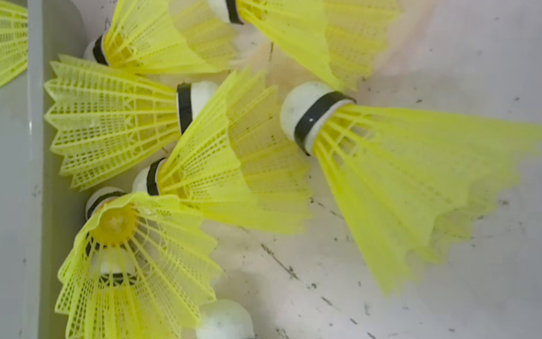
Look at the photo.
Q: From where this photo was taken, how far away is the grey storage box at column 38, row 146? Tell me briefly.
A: That's 0.129 m.
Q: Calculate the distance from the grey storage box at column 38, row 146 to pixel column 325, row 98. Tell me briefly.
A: Straight line: 0.116 m.
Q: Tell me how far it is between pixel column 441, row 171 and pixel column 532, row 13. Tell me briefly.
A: Best guess: 0.092 m.
